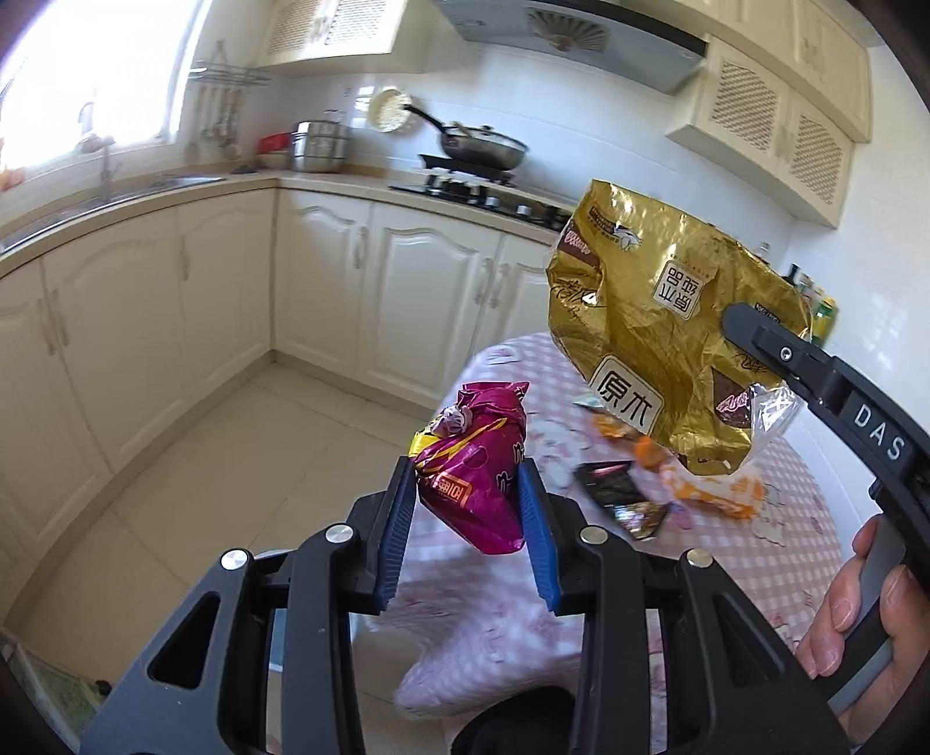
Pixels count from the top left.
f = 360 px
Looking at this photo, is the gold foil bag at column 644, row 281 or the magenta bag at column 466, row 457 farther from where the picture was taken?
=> The gold foil bag
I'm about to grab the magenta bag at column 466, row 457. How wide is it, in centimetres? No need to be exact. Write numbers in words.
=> Three centimetres
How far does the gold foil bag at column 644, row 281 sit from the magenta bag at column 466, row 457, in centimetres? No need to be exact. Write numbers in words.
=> Eleven centimetres
